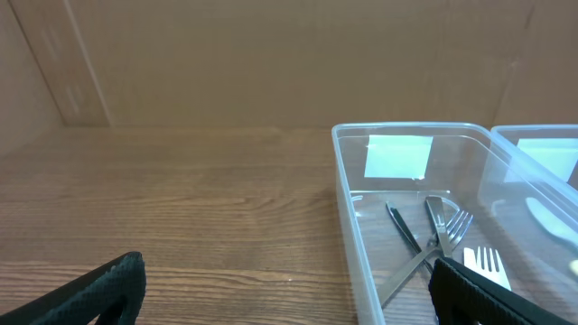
The straight-line distance between the gripper tips and the metal forks at <439, 219> is 319 mm.
